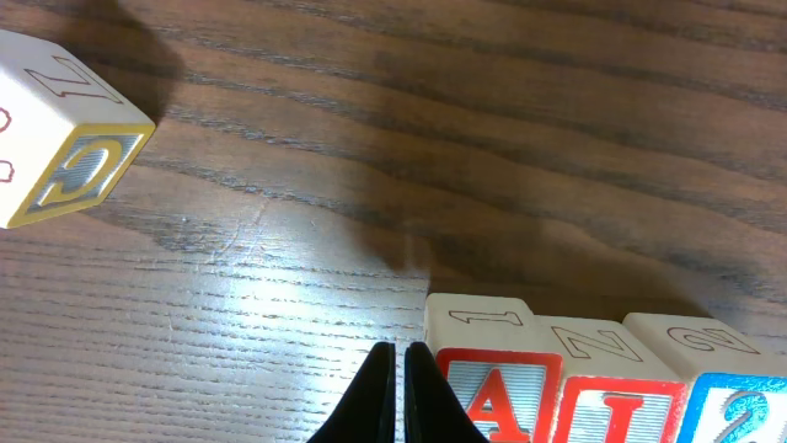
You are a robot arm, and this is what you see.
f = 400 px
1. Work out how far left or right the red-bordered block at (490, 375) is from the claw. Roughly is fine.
2 cm right.
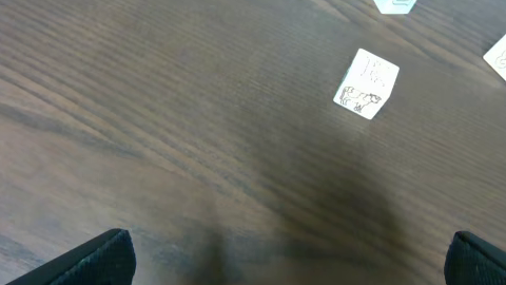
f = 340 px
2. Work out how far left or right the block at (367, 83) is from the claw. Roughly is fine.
5 cm right.
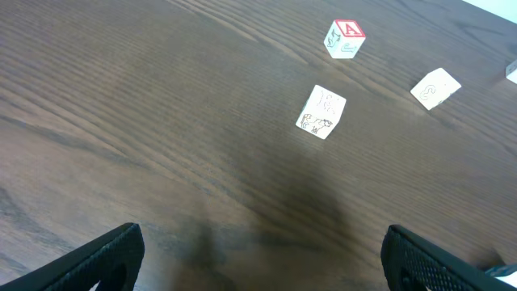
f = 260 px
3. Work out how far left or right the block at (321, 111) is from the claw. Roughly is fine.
5 cm right.
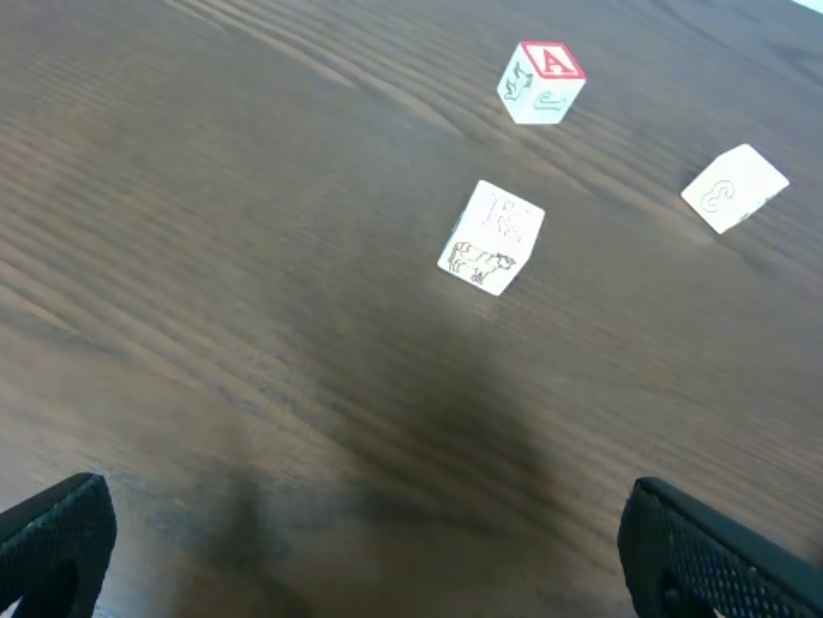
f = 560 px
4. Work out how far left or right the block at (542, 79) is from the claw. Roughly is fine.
9 cm right.
